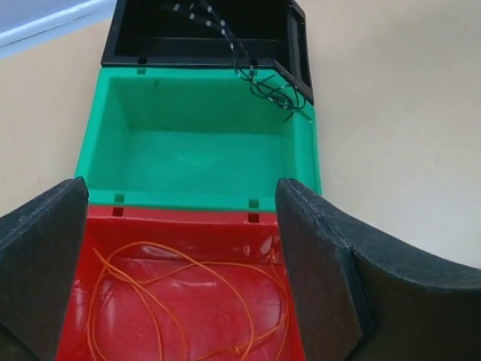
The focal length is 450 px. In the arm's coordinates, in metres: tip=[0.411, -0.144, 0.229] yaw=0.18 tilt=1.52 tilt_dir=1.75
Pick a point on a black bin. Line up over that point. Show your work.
Black bin: at (152, 34)
Going straight down, the gripper lands at: (207, 334)
Error right in the picture ≈ -0.052 m
Error up in the picture ≈ 0.296 m
Picture right, in the arm's axes = (cos(yaw), sin(yaw)) = (cos(0.18), sin(0.18)) = (0.984, 0.179)
Picture up, in the arm's axes = (-sin(yaw), cos(yaw)) = (-0.179, 0.984)
Move = error right × picture right + error up × picture up = -0.052 × (0.984, 0.179) + 0.296 × (-0.179, 0.984) = (-0.104, 0.282) m
Goal = tip + move = (0.411, -0.144) + (-0.104, 0.282) = (0.307, 0.138) m
Length of the move = √((-0.104)² + 0.282²) = 0.301 m
Lined up already (within 0.02 m)? 0.301 ≥ 0.02, so no
